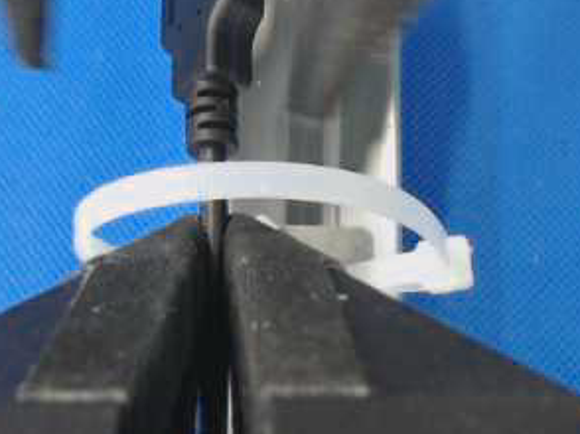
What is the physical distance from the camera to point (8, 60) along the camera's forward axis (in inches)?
9.63

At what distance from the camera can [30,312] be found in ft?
0.365

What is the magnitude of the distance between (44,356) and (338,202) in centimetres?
6.6

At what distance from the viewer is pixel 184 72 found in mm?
174

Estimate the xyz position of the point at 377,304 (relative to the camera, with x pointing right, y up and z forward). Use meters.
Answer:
(0.008, -0.008, 0.115)

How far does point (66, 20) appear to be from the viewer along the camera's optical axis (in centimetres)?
24.9

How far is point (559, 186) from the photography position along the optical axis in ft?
0.810

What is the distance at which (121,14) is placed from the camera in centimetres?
25.1

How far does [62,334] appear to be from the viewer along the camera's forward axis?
0.341 feet

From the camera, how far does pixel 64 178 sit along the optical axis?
236 mm

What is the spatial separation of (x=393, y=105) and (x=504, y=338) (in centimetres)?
4.8

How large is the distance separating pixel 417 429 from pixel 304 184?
7.8 cm

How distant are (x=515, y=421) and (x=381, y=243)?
11.9cm

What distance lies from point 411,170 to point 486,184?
14mm

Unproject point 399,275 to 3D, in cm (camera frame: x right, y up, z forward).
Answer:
(1.6, -0.9, 19.5)

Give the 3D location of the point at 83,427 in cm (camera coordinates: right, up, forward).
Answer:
(-1.3, -1.3, 8.1)

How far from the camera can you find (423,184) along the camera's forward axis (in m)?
0.244
